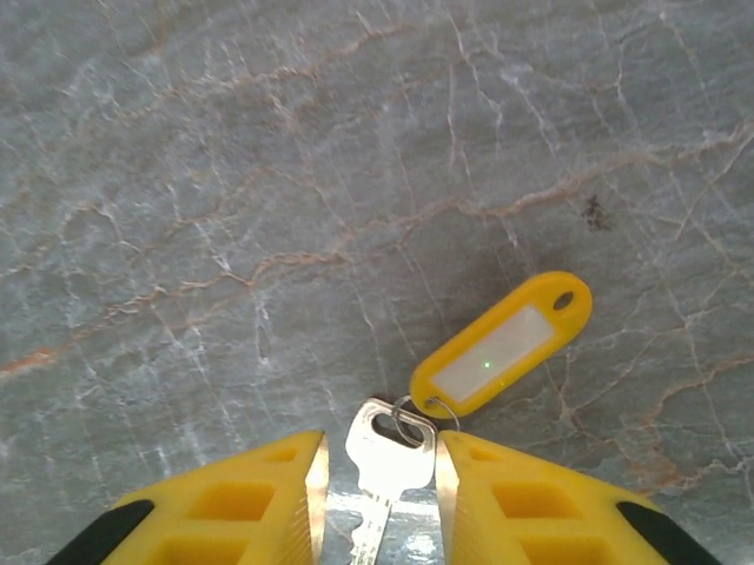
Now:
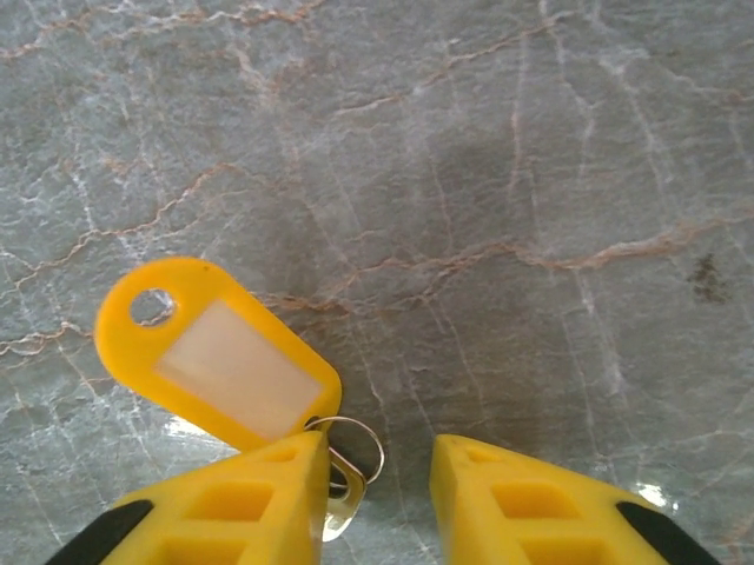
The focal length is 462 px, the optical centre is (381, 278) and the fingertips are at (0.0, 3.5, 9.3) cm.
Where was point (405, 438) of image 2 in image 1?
[390, 354]
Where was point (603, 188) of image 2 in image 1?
[514, 157]
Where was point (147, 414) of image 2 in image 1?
[208, 351]
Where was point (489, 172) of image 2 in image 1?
[436, 155]
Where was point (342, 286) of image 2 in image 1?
[341, 243]
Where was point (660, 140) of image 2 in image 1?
[548, 121]
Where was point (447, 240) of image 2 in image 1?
[411, 204]
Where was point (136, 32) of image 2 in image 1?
[211, 92]
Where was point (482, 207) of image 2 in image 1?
[433, 179]
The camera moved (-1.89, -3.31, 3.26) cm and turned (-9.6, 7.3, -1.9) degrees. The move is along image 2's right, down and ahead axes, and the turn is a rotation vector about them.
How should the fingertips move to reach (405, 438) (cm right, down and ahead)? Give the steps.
Match in image 1: (390, 354)
Lens distortion: small
Corrected for the turn = (390, 354) rotated by (9.6, -7.3, 1.9) degrees = (330, 275)
Parallax in y = 275 - 438 = -163 px
Pixels from centre = 275 - 278 = -3 px
Depth = (focal length · move down - pixels from centre · move ahead) / parallax = (462 · (-3.31) - (-3) · 3.26) / (-163) = (-1529.22 - (-9.78)) / (-163) = -1519.44 / (-163) = 9.3 cm
Right of the camera = (x - centre x) · depth / focal length = (405 - 381) · 9.3 / 462 = 0.5 cm
Down from the camera = (y - centre y) · depth / focal length = (438 - 278) · 9.3 / 462 = 3.2 cm
Offset = (right, down, depth) - fingertips = (0.5, 3.2, 9.3) - (0.0, 3.5, 9.3) = (0.5, -0.3, 0.0) cm
Between the fingers? yes
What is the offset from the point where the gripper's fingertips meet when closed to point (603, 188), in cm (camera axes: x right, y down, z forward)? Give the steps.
Match in image 1: (514, 157)
Lens distortion: small
Corrected for the turn = (514, 157) rotated by (9.6, -7.3, 1.9) degrees = (463, 78)
Parallax in x = 463 - 603 = -140 px
Pixels from centre = 463 - 381 = 82 px
Depth = (focal length · move right - pixels from centre · move ahead) / parallax = (462 · (-1.89) - 82 · 3.26) / (-140) = (-873.18 - 267.32) / (-140) = -1140.5 / (-140) = 8.1 cm
Right of the camera = (x - centre x) · depth / focal length = (603 - 381) · 8.1 / 462 = 3.9 cm
Down from the camera = (y - centre y) · depth / focal length = (188 - 278) · 8.1 / 462 = -1.6 cm
Offset = (right, down, depth) - fingertips = (3.9, -1.6, 8.1) - (0.0, 3.5, 9.3) = (3.9, -5.1, -1.2) cm
Between the fingers? no
